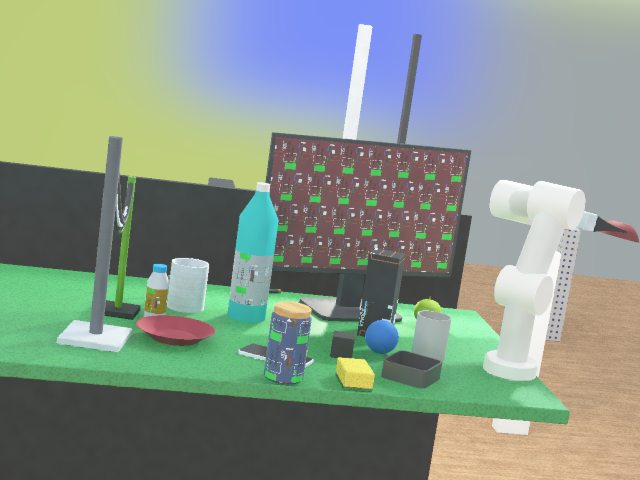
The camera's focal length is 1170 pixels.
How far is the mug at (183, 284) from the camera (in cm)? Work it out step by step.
Real span ≈ 8.1 cm
Endpoints: (169, 283), (205, 287)
Apparent span = √((205 − 169)² + (287 − 283)²) = 36 px
Distance from the camera = focal length × real span / apparent span = 1170 × 8.1 / 36 = 263.2 cm
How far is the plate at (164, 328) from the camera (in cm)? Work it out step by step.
Real span ≈ 15.8 cm
Endpoints: (138, 326), (213, 334)
Apparent span = √((213 − 138)² + (334 − 326)²) = 75 px
Distance from the camera = focal length × real span / apparent span = 1170 × 15.8 / 75 = 246.5 cm
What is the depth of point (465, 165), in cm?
288.5
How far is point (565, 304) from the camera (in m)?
5.838
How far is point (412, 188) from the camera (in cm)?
284.3
